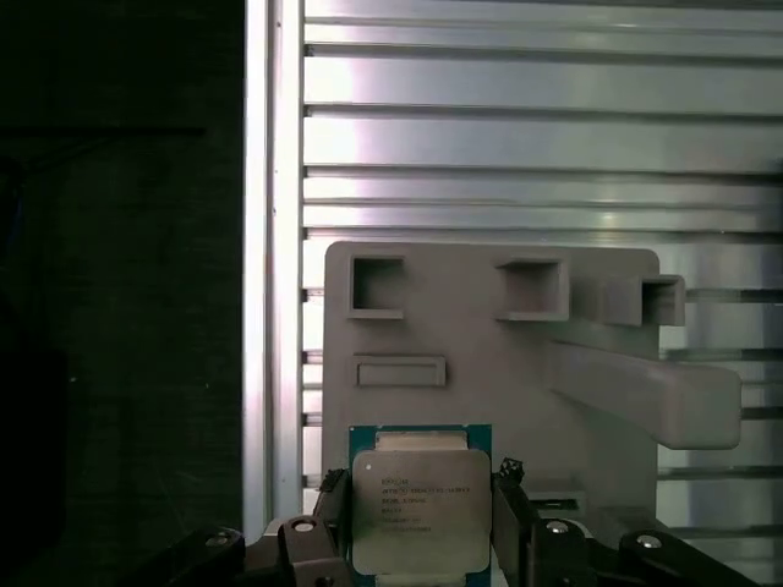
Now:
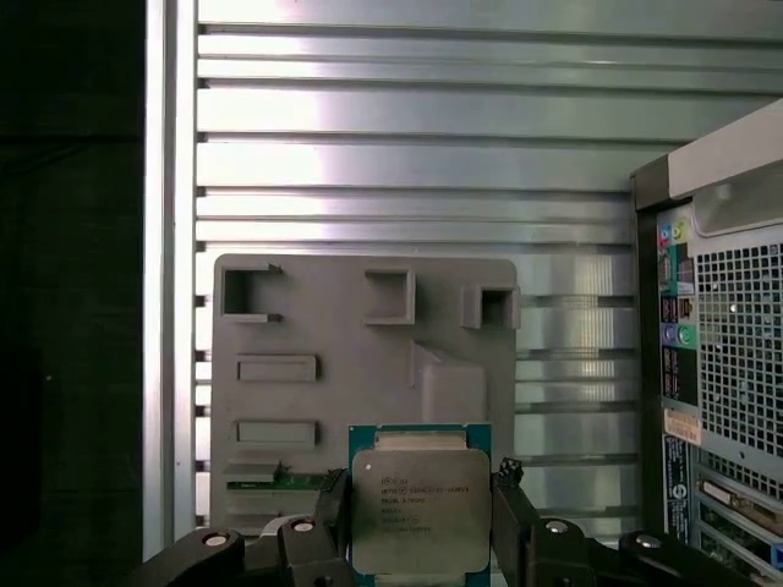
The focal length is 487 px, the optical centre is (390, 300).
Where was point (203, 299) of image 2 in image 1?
[307, 293]
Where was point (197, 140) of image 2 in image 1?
[303, 113]
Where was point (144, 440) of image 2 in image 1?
[245, 452]
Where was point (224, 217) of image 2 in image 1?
[333, 200]
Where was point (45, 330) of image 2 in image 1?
[70, 330]
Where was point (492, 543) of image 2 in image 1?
on the gripper
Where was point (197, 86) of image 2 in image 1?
[303, 53]
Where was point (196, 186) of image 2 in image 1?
[302, 165]
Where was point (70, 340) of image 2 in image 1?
[95, 340]
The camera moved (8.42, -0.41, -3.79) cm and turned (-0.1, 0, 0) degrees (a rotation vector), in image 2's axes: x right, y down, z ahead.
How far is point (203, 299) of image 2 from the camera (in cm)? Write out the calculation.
Same point in image 1: (307, 293)
Lens distortion: small
With the camera's turn undone = (307, 293) rotated by (0.1, 0, 0) degrees = (307, 292)
Parallax in x = 307 - 203 = 104 px
Pixels from centre = 307 - 390 = -83 px
Depth = (focal length * move right - pixels from centre * move ahead) / parallax = (487 * 8.42 - (-83) * (-3.79)) / 104 = (4100.54 - 314.57) / 104 = 3785.97 / 104 = 36.4 cm
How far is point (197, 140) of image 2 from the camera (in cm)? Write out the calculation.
Same point in image 1: (303, 113)
Lens distortion: small
With the camera's turn undone = (303, 113) rotated by (0.1, 0, 0) degrees = (303, 112)
Parallax in x = 303 - 197 = 106 px
Pixels from centre = 303 - 390 = -87 px
Depth = (focal length * move right - pixels from centre * move ahead) / parallax = (487 * 8.42 - (-87) * (-3.79)) / 106 = (4100.54 - 329.73) / 106 = 3770.81 / 106 = 35.6 cm
